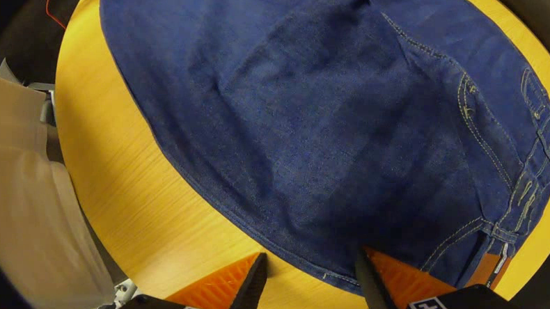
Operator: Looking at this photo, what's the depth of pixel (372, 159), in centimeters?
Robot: Estimated at 12.2 cm.
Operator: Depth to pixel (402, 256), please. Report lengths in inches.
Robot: Approximately 4.4 in.
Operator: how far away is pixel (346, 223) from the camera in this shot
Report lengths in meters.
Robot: I'd estimate 0.121 m.
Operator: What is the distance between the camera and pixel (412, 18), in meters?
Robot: Roughly 0.127 m.
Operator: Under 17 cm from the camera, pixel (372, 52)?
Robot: Yes.
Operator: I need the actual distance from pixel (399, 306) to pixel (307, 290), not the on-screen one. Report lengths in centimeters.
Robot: About 7.8 cm.
